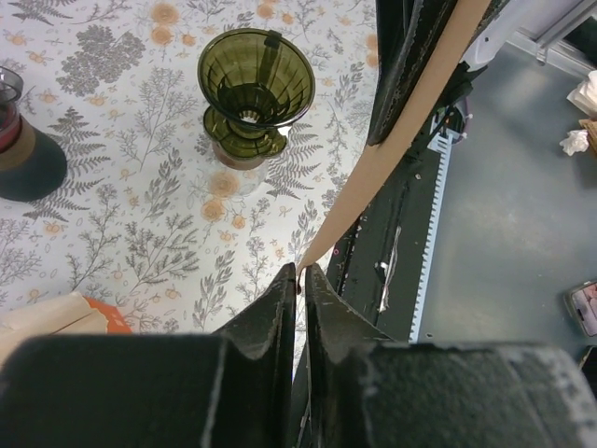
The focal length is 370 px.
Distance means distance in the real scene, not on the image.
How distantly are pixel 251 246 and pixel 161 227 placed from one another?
0.389 ft

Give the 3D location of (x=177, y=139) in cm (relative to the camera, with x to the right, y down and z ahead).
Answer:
(-17.7, -12.0, 51.0)

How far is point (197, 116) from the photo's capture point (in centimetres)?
52.6

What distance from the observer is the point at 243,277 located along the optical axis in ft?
1.59

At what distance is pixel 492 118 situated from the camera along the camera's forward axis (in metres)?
0.67

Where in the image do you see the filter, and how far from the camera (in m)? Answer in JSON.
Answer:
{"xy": [409, 120], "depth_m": 0.124}

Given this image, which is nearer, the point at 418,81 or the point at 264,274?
the point at 418,81

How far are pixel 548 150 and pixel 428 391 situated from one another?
0.82 metres

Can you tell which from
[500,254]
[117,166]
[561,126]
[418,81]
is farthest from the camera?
[561,126]

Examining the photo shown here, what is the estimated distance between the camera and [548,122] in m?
0.71

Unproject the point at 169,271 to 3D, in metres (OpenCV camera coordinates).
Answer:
(-0.171, 0.058, 0.462)

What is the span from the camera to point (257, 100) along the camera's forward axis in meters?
0.39

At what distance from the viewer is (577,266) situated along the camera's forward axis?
635 millimetres

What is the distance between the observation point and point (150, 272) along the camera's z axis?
0.46m

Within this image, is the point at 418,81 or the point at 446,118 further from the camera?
the point at 446,118

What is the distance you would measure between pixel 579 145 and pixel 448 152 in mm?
273

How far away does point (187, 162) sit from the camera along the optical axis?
1.655 feet

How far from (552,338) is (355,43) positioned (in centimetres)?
59.2
